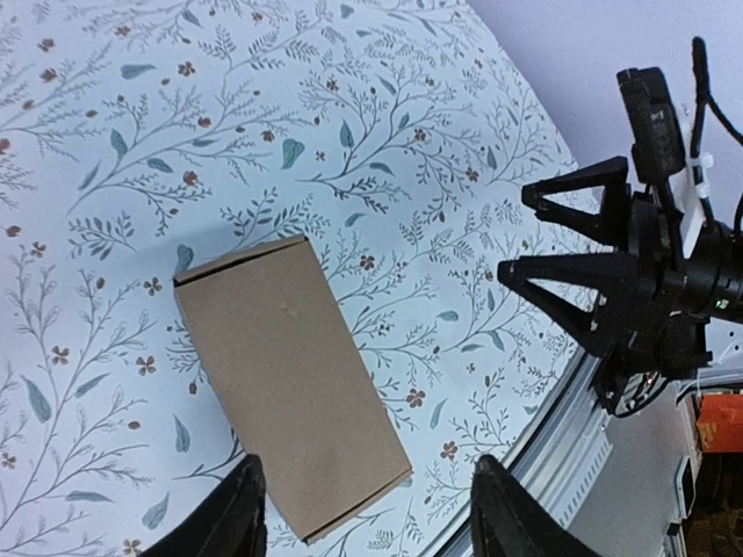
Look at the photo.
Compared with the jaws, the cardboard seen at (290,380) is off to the left.
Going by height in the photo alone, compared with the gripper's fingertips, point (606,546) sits lower.
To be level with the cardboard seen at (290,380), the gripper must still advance 4.6 inches.
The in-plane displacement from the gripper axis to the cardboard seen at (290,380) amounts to 1.8 inches left and 2.7 inches down.
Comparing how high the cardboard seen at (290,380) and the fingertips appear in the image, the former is higher.
